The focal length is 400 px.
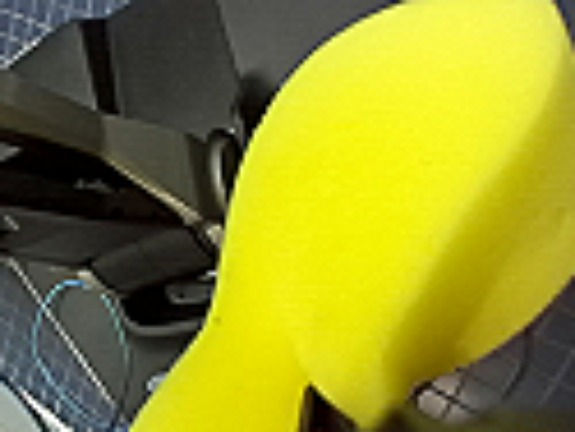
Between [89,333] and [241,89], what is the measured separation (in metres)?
0.350

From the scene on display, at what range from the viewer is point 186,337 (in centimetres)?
44.1

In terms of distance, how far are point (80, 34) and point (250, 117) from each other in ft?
0.928

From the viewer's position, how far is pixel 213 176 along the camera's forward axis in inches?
12.67

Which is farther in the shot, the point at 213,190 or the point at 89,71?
the point at 89,71

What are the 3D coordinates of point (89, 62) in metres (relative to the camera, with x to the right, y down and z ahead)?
(-0.252, -0.197, 0.504)

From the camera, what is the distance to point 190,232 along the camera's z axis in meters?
0.325

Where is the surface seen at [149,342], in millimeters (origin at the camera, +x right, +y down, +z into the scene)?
(-159, 146, 455)

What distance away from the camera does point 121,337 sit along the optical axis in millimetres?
473

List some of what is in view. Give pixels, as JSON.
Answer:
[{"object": "bright yellow sponge", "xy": [407, 209]}]

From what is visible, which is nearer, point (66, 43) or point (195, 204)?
point (195, 204)

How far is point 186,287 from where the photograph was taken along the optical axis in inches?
18.72

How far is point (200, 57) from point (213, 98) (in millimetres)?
58

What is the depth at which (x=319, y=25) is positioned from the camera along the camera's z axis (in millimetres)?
386

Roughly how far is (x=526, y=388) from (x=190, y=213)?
593 mm

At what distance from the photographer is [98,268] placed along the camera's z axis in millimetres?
362

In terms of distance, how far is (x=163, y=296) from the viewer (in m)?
0.483
